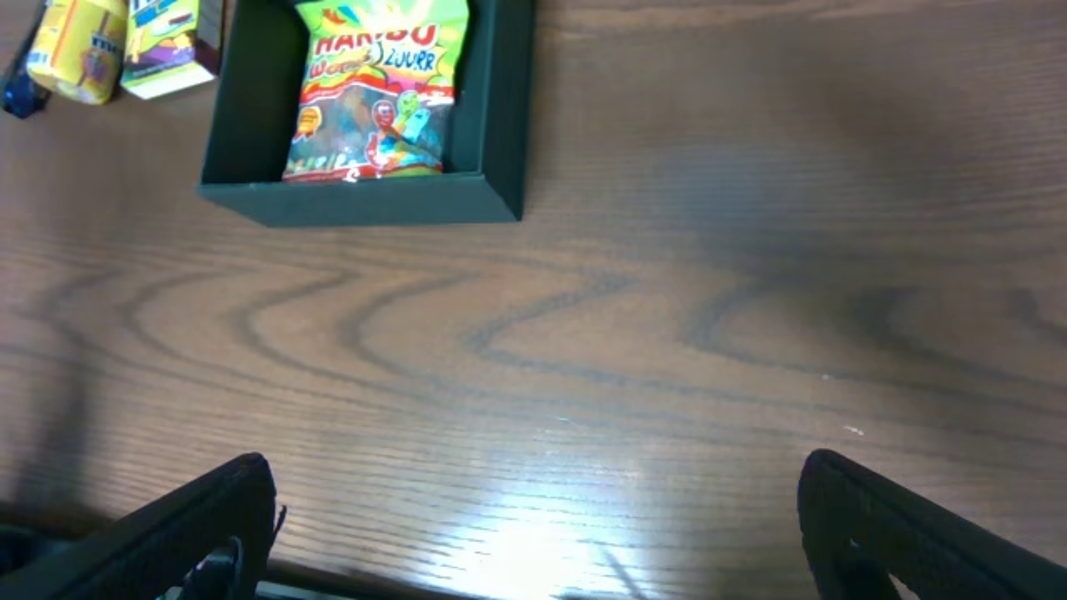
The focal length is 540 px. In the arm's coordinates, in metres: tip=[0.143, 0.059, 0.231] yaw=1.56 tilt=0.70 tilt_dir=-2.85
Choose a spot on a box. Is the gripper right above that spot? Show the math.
Box: pixel (475, 194)
Going straight down, the gripper lands at: (627, 447)
Error right in the picture ≈ -0.081 m
Error up in the picture ≈ 0.147 m
Picture right, in the arm's axes = (cos(yaw), sin(yaw)) = (cos(1.56), sin(1.56)) = (0.011, 1.000)
Picture up, in the arm's axes = (-sin(yaw), cos(yaw)) = (-1.000, 0.011)
Move = error right × picture right + error up × picture up = -0.081 × (0.011, 1.000) + 0.147 × (-1.000, 0.011) = (-0.148, -0.079) m
Goal = tip + move = (0.143, 0.059) + (-0.148, -0.079) = (-0.005, -0.020) m
Length of the move = √((-0.148)² + (-0.079)²) = 0.168 m
Lined up (within 0.02 m)? 0.168 ≥ 0.02, so no
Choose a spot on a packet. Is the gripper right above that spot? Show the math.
Packet: pixel (387, 42)
Going straight down, the gripper lands at: (627, 447)
Error right in the picture ≈ -0.163 m
Error up in the picture ≈ 0.288 m
Picture right, in the arm's axes = (cos(yaw), sin(yaw)) = (cos(1.56), sin(1.56)) = (0.011, 1.000)
Picture up, in the arm's axes = (-sin(yaw), cos(yaw)) = (-1.000, 0.011)
Move = error right × picture right + error up × picture up = -0.163 × (0.011, 1.000) + 0.288 × (-1.000, 0.011) = (-0.290, -0.160) m
Goal = tip + move = (0.143, 0.059) + (-0.290, -0.160) = (-0.147, -0.101) m
Length of the move = √((-0.290)² + (-0.160)²) = 0.331 m
Lined up (within 0.02 m)? 0.331 ≥ 0.02, so no
